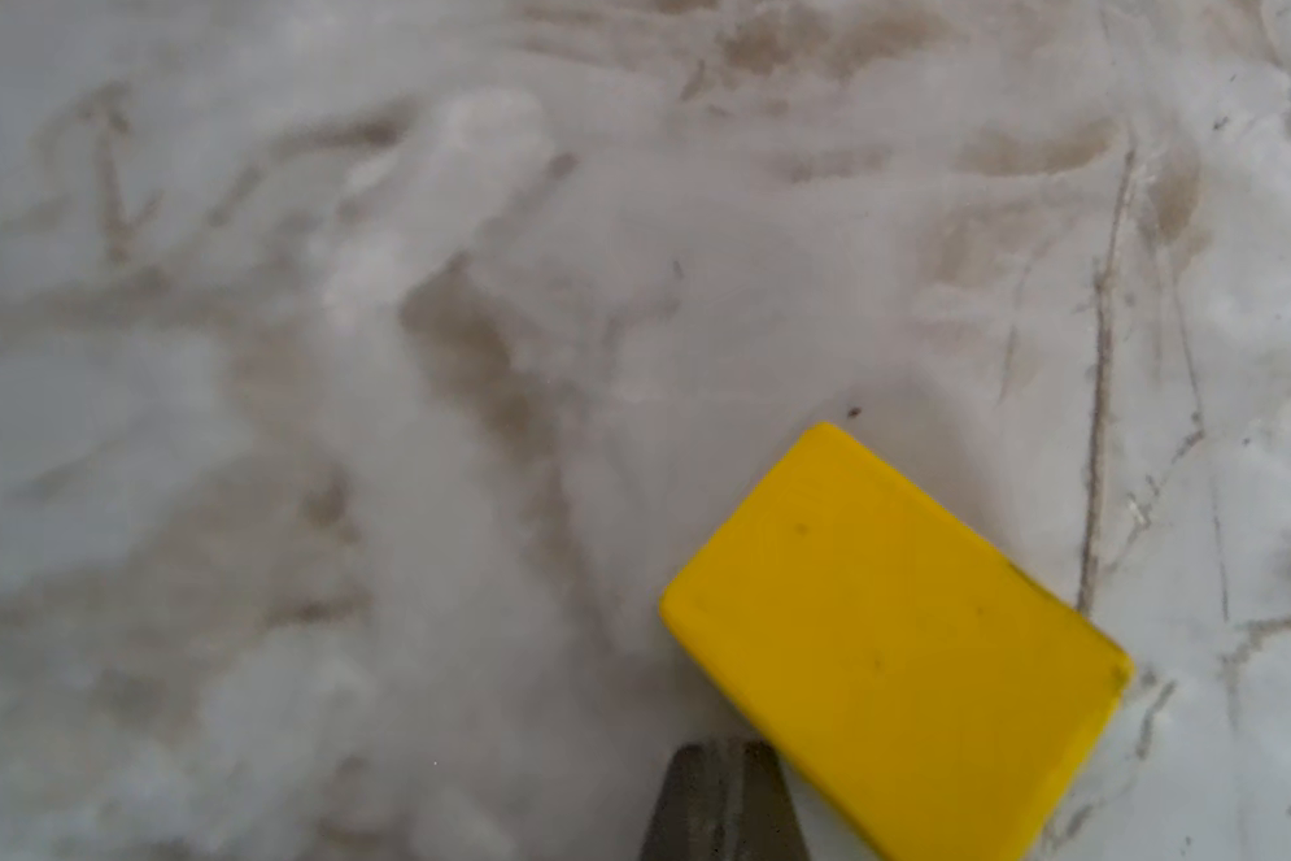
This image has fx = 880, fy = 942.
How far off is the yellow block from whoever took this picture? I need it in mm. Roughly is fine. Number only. 87
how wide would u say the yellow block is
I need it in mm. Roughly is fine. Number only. 28
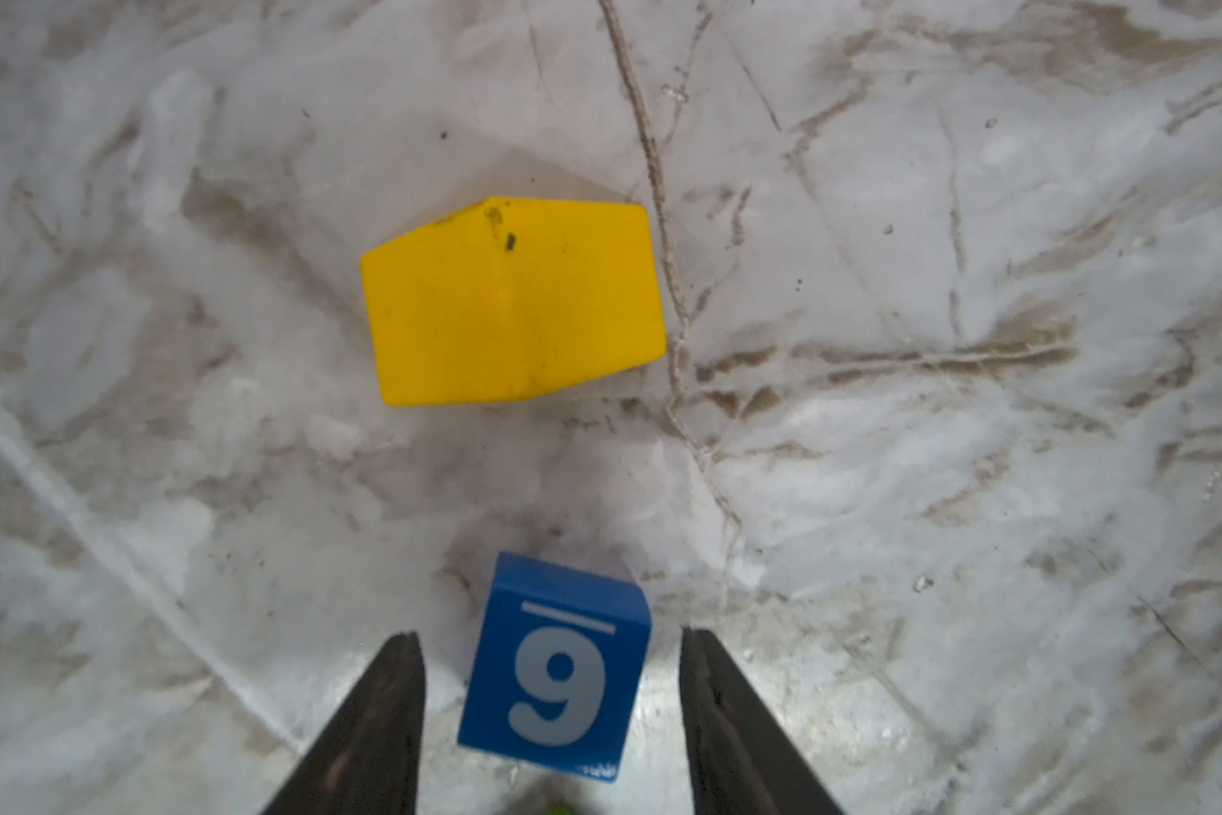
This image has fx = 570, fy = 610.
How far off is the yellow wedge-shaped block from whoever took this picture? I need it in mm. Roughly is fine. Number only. 87
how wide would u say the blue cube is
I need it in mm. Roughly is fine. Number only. 29
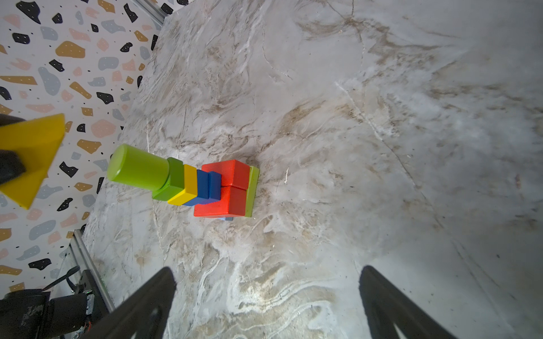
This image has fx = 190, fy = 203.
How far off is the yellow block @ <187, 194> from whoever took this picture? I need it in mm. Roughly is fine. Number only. 187
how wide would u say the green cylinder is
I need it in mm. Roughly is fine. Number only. 28
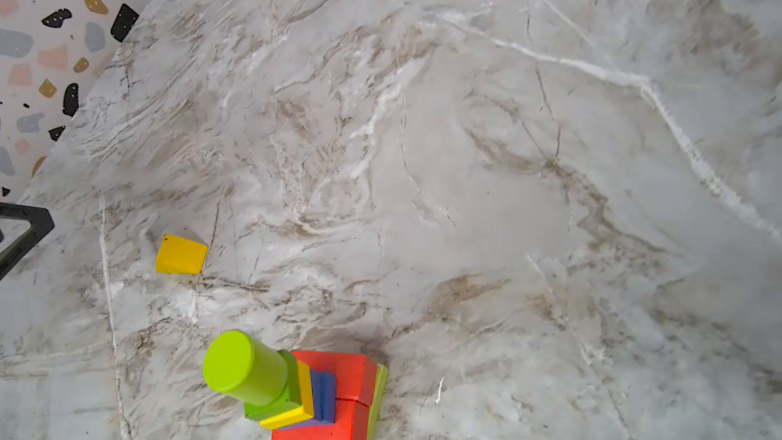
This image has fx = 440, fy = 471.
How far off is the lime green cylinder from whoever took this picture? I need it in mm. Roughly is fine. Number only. 214
